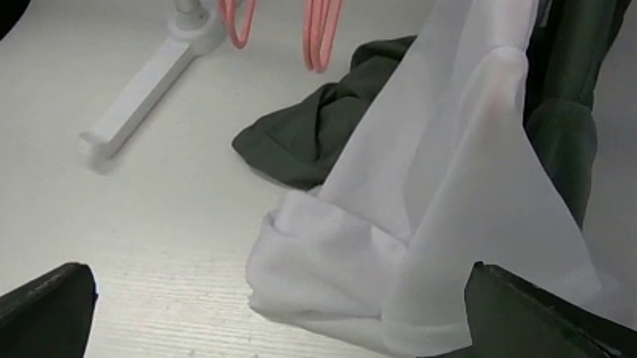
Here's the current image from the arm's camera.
Query: What distance along the pointing axis separates the jaws from the dark garment at pixel x=293, y=144? Reply in plain English.
Result: The axial distance from the jaws to the dark garment at pixel x=293, y=144 is 31 centimetres.
Query: Gripper needs to go left or right to reach the dark garment at pixel x=293, y=144? Reply in plain English.
Result: The dark garment at pixel x=293, y=144 lies to the gripper's right.
